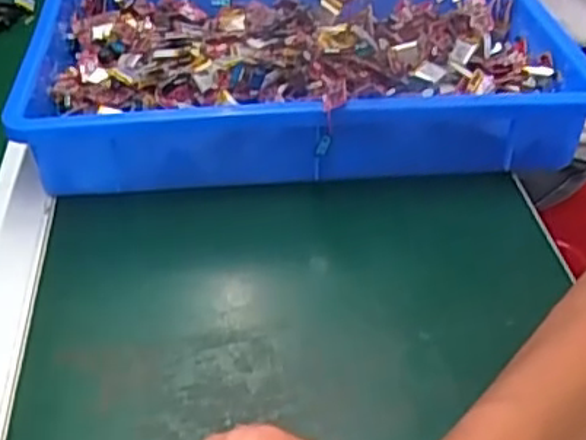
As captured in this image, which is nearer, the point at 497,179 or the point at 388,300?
the point at 388,300

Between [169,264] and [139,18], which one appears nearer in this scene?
[169,264]

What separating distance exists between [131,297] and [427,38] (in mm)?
280

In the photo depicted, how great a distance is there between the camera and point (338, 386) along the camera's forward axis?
1.313 feet

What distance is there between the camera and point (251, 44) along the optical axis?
0.56 metres

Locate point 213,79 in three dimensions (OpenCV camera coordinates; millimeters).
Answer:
(-52, -91, 525)

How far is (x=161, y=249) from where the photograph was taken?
489mm

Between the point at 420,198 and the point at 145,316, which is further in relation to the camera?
the point at 420,198

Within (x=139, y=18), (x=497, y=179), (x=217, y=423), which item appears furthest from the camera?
(x=139, y=18)

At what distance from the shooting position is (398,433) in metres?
0.39

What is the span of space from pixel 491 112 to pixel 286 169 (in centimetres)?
13.1

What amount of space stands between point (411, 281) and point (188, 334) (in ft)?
0.42

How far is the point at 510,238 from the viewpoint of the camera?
487 mm

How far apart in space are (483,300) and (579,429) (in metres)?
0.13

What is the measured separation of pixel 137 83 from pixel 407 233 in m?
0.20

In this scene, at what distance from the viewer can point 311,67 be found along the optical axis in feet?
1.69

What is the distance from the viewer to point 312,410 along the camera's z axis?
0.39 metres

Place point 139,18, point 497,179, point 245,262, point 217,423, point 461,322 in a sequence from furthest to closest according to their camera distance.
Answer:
point 139,18
point 497,179
point 245,262
point 461,322
point 217,423

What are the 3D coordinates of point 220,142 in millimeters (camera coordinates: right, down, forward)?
(-43, -47, 485)

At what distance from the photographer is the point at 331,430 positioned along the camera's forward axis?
38.5cm

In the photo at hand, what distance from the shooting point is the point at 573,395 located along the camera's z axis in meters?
0.32

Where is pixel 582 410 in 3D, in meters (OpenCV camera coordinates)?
(0.113, 0.074, 0.323)

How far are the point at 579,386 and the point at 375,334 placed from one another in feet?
0.41
